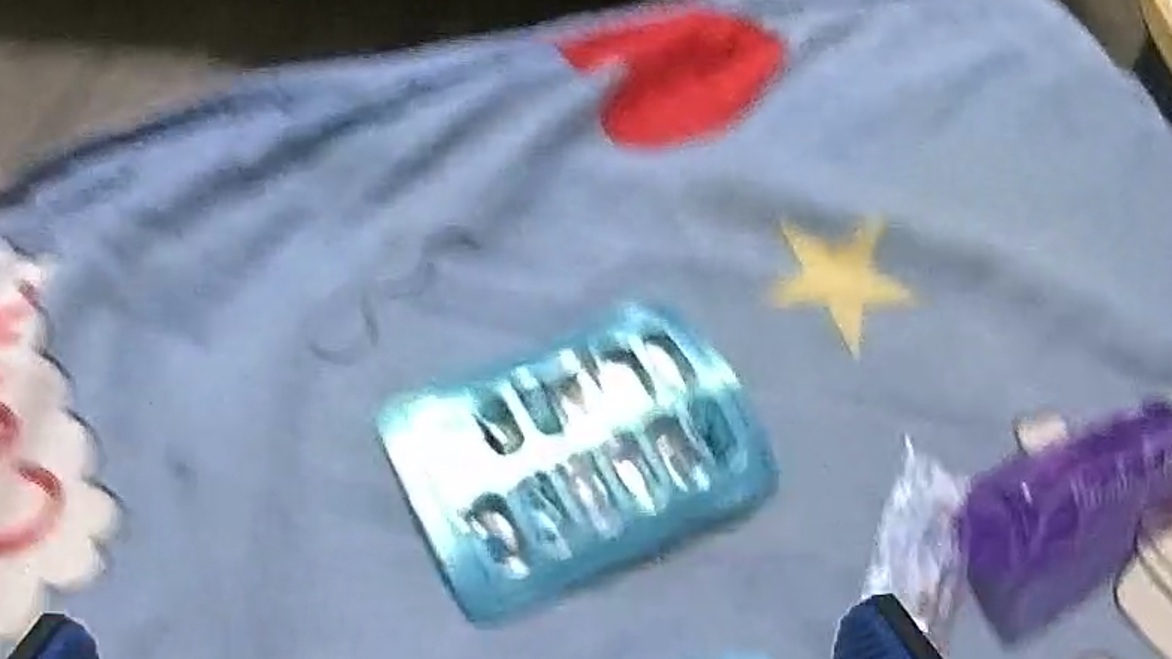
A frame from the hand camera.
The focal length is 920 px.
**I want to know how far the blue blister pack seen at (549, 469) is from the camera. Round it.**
That's 25 cm.

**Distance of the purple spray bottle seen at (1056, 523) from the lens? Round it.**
I'd estimate 21 cm.

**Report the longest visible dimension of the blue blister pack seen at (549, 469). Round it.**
10 cm.

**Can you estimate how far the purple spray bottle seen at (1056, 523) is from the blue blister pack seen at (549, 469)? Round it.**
Around 14 cm.

